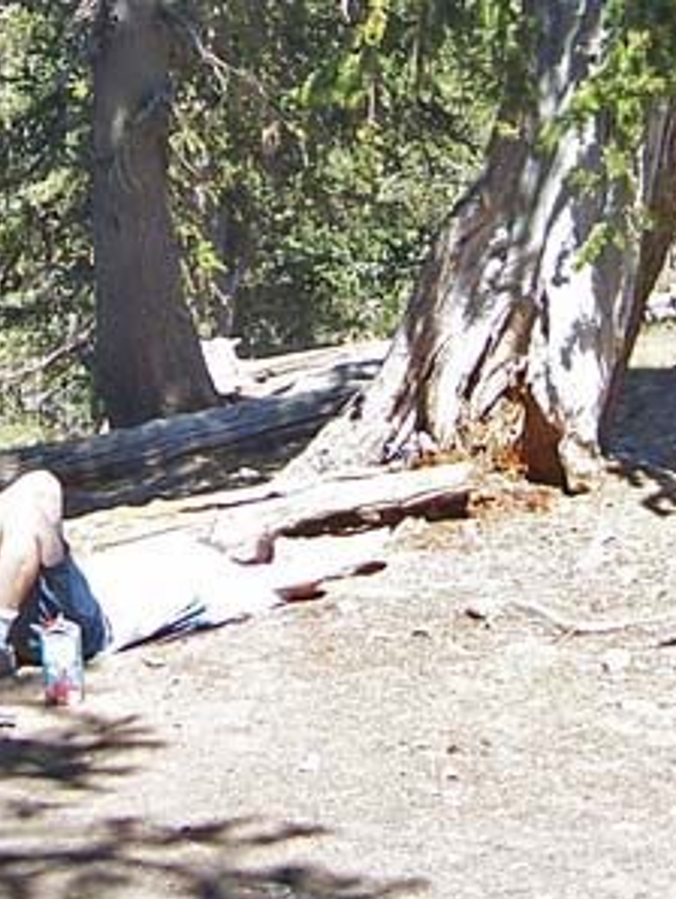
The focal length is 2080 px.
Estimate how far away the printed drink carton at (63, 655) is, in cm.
705.1
